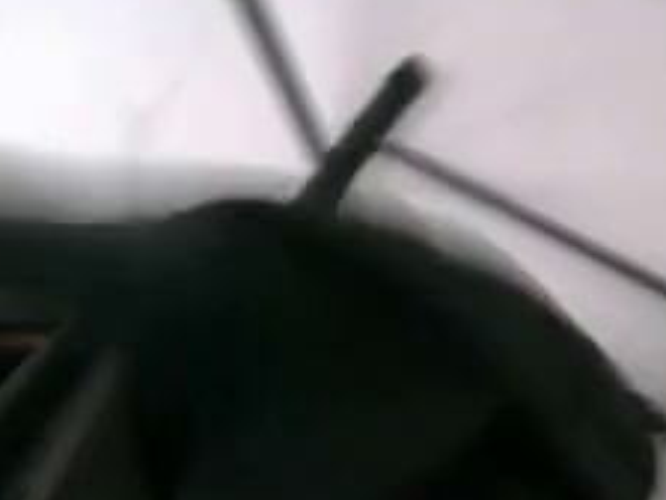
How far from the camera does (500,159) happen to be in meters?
1.238

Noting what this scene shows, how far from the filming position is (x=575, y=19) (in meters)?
1.309

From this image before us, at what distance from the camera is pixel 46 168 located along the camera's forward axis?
54.84 inches

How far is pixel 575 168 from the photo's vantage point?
1208 millimetres

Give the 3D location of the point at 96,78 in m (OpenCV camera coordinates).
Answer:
(-0.323, -0.241, 1.450)

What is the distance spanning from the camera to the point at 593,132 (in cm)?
122.4

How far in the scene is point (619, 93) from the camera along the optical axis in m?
1.239

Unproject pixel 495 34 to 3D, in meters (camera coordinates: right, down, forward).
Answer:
(0.227, -0.299, 1.327)

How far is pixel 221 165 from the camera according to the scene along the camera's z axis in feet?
4.366

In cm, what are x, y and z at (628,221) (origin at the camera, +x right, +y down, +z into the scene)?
(36.7, -3.5, 115.8)

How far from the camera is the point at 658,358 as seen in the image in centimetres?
107.2

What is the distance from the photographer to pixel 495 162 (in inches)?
48.82
